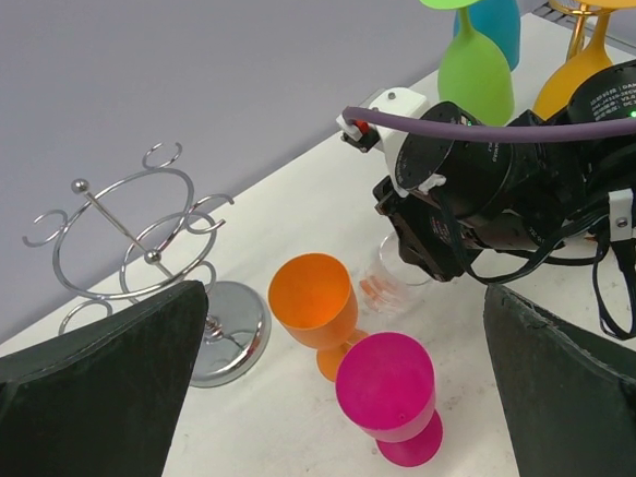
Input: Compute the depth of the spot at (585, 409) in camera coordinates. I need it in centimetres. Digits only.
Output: 7.7
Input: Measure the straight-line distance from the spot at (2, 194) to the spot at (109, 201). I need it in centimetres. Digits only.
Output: 12.6
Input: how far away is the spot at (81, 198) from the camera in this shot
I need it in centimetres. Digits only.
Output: 66.8
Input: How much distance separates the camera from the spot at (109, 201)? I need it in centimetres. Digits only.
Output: 69.8
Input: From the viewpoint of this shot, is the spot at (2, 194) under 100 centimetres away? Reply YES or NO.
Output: YES
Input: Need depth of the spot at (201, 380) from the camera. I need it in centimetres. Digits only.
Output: 60.4
